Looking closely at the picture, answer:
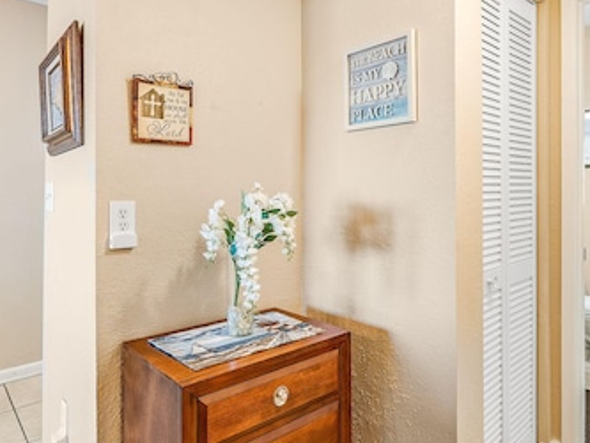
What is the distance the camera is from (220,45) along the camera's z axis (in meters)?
1.62

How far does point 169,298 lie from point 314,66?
1.09 m

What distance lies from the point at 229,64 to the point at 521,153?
4.13ft

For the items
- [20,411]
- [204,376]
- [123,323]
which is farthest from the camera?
[20,411]

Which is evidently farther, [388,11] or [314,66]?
[314,66]

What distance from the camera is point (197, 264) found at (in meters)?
1.63

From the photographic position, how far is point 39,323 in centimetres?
300

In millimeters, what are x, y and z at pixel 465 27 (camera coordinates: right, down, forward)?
(556, -638, 1383)

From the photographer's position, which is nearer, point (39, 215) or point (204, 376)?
point (204, 376)

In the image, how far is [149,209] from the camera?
149cm

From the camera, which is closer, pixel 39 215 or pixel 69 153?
pixel 69 153

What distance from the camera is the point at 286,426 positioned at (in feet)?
4.46

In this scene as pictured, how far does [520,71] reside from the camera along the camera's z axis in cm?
179

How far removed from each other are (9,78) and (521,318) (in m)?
3.15

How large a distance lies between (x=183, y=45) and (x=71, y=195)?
658 millimetres

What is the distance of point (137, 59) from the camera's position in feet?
4.66

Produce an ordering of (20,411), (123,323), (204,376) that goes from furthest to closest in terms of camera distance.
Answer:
(20,411)
(123,323)
(204,376)

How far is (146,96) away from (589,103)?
3.15 m

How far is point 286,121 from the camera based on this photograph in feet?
6.06

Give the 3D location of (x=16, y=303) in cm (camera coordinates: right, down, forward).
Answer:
(-175, 50, 290)

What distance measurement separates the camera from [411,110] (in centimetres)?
146

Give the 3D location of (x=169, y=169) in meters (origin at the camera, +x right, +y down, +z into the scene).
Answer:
(-0.43, -0.19, 1.52)

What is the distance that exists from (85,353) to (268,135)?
101 centimetres
